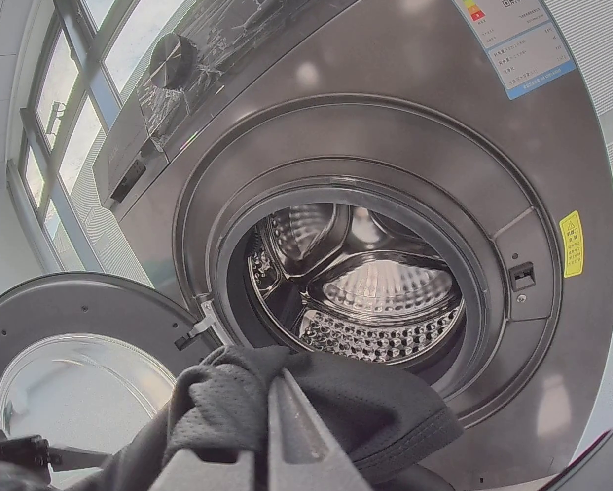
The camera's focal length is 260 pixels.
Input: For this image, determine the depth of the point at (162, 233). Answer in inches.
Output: Approximately 12.7 in.
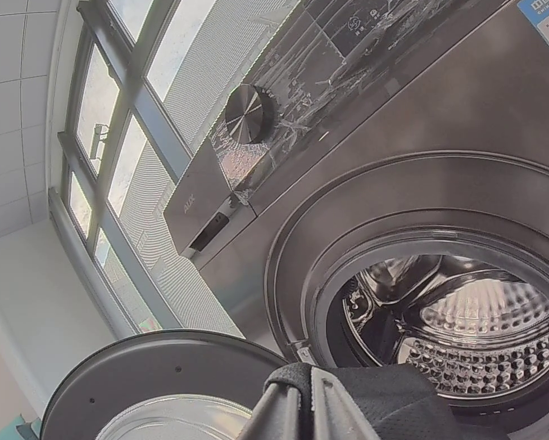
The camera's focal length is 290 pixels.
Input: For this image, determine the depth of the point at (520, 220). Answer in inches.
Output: Approximately 7.0 in.
